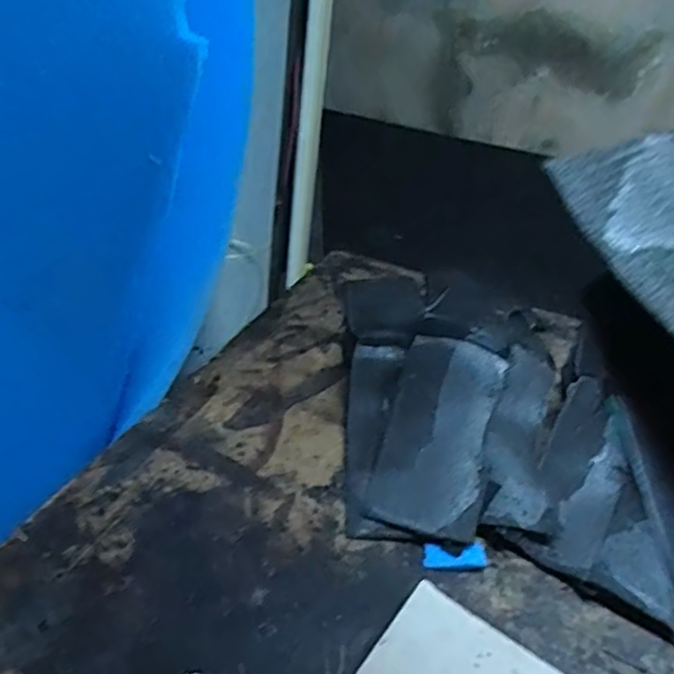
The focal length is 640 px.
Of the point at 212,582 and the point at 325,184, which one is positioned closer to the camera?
the point at 212,582

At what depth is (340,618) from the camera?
1.427 feet

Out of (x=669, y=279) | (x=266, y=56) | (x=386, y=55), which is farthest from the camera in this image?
(x=386, y=55)

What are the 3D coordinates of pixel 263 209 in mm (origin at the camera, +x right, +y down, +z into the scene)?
(-76, -132, 669)

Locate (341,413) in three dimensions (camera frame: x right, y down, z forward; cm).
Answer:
(0.4, 6.9, 58.6)

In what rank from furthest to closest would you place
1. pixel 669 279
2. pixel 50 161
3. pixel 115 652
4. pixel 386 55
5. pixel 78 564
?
pixel 386 55
pixel 50 161
pixel 78 564
pixel 115 652
pixel 669 279

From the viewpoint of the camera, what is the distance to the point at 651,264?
19.9 cm

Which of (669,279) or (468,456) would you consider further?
(468,456)

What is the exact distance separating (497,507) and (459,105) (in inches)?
17.69

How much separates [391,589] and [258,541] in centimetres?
10.4

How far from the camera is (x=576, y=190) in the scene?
0.702 feet

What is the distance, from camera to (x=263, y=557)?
0.47m

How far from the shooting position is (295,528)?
1.618ft

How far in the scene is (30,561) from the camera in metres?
0.46

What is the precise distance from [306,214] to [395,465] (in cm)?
35.5

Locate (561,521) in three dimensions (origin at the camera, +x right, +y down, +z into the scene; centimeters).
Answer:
(16.7, 13.8, 48.0)

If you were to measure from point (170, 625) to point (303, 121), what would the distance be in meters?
0.51

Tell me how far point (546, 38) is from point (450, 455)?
1.382 ft

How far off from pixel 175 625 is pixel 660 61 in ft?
2.05

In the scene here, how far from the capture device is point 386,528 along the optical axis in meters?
0.49

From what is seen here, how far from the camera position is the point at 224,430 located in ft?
1.89

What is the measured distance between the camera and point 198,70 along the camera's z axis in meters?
0.45

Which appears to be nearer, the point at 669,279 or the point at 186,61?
the point at 669,279
